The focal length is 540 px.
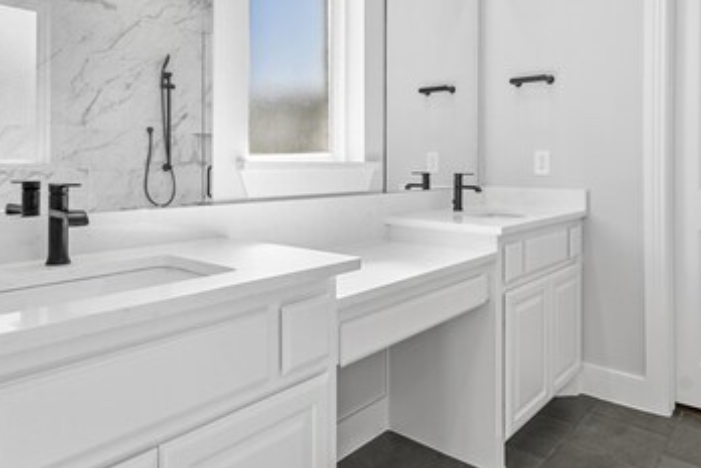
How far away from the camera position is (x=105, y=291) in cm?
122

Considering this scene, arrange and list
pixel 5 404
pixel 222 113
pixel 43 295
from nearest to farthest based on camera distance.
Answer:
1. pixel 5 404
2. pixel 43 295
3. pixel 222 113

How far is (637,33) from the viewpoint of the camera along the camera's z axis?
2.25 metres

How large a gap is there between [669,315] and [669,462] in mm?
617

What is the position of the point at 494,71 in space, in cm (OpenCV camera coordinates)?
(76, -86, 272)

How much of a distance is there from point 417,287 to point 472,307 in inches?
12.8

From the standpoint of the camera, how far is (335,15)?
6.69 feet

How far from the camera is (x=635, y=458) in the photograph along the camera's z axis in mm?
2040

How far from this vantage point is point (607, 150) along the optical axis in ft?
7.86

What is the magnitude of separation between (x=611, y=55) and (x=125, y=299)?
230cm

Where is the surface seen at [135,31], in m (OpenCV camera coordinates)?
(-0.55, -0.53, 1.38)

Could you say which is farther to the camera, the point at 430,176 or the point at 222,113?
the point at 430,176

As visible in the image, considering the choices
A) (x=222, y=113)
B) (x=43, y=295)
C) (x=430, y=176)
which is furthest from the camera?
(x=430, y=176)

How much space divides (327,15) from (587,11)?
4.14 feet

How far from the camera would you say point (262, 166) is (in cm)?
177

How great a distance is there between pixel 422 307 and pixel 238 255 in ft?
1.83

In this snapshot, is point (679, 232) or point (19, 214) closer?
point (19, 214)

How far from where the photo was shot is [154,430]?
0.92 meters

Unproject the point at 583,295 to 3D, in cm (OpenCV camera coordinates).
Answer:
(110, 28, 256)

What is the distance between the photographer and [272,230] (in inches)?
69.0

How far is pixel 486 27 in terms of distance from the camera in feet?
8.95

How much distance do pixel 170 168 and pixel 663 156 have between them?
1.99 m

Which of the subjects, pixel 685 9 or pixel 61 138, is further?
pixel 685 9
